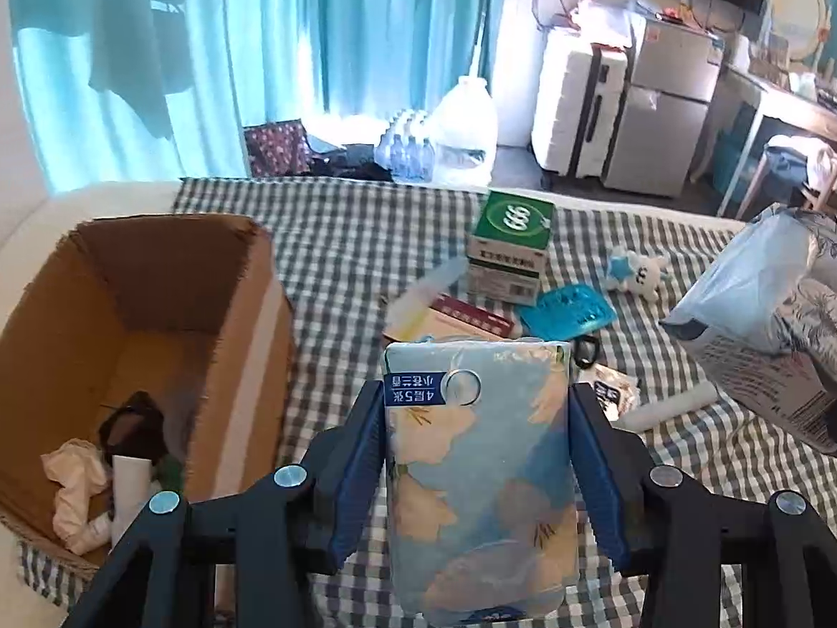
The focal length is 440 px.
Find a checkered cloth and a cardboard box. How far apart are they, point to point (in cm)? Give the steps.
Checkered cloth: pixel (351, 244), depth ≈ 50.7 cm
Cardboard box: pixel (507, 251), depth ≈ 42.8 cm
Gap in the image plane ≈ 17.8 cm
Depth gap = 50.7 - 42.8 = 7.9 cm
Total distance = sqrt(gap in the image plane^2 + depth gap^2) = sqrt(17.8^2 + 7.9^2) = 19.5 cm
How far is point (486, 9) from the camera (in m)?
1.77
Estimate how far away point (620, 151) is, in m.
1.80
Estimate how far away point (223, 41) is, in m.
1.07
